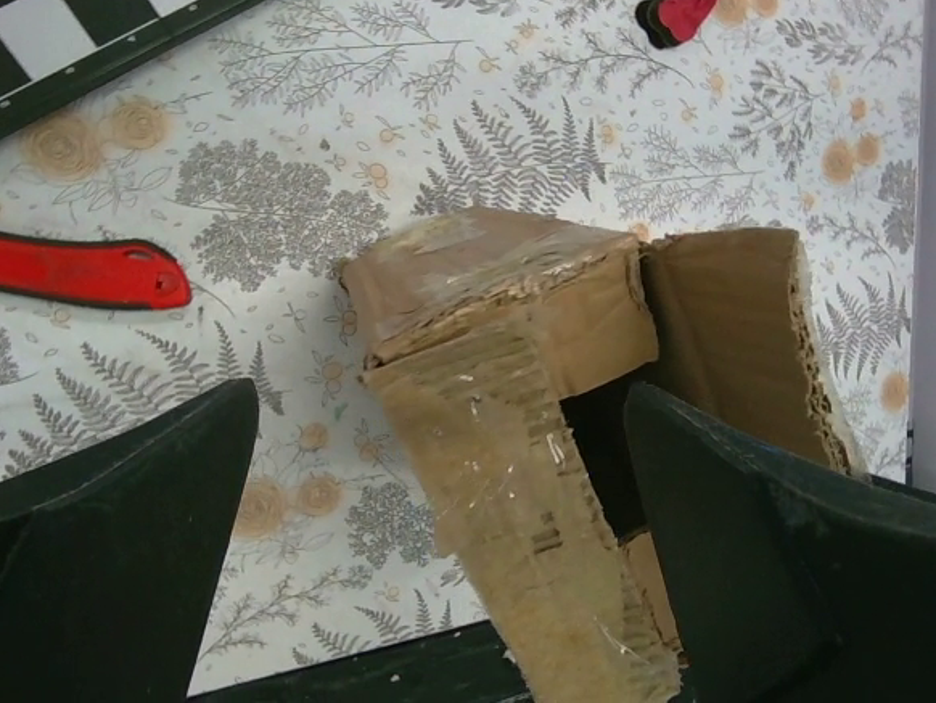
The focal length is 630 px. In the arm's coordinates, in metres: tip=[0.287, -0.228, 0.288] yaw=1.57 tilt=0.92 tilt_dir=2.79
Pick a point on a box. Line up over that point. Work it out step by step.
Box: pixel (512, 325)
Spot straight below the gripper: (378, 377)
Offset right in the image ≈ 0.041 m
Offset up in the image ≈ 0.016 m
Image right, in the arm's axes = (cos(yaw), sin(yaw)) = (cos(1.57), sin(1.57)) = (0.001, 1.000)
Image up, in the arm's axes = (-sin(yaw), cos(yaw)) = (-1.000, 0.001)
Move = offset right * image right + offset up * image up = 0.041 * (0.001, 1.000) + 0.016 * (-1.000, 0.001) = (-0.016, 0.041) m
New position = tip + move = (0.287, -0.228) + (-0.016, 0.041) = (0.271, -0.187) m
Length of the move = sqrt((-0.016)^2 + 0.041^2) = 0.044 m
Lined up to begin with (within 0.02 m)? 0.044 >= 0.02, so no
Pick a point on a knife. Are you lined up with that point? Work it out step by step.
Knife: pixel (126, 272)
Spot straight below the gripper: (378, 377)
Offset right in the image ≈ -0.078 m
Offset up in the image ≈ 0.039 m
Image right, in the arm's axes = (cos(yaw), sin(yaw)) = (cos(1.57), sin(1.57)) = (0.001, 1.000)
Image up, in the arm's axes = (-sin(yaw), cos(yaw)) = (-1.000, 0.001)
Move = offset right * image right + offset up * image up = -0.078 * (0.001, 1.000) + 0.039 * (-1.000, 0.001) = (-0.039, -0.078) m
New position = tip + move = (0.287, -0.228) + (-0.039, -0.078) = (0.248, -0.306) m
Length of the move = sqrt((-0.039)^2 + (-0.078)^2) = 0.087 m
Lined up (within 0.02 m)? 0.087 >= 0.02, so no
